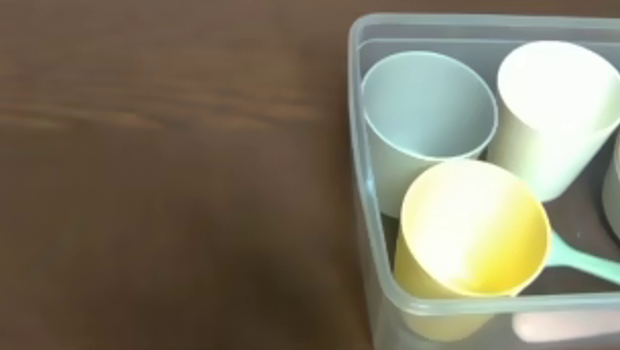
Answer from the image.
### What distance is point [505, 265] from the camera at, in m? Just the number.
0.328

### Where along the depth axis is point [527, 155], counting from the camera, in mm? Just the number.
376

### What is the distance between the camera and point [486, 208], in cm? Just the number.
33.8

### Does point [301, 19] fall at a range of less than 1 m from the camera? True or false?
True.

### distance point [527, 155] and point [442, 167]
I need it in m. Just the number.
0.073

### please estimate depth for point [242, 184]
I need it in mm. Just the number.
426

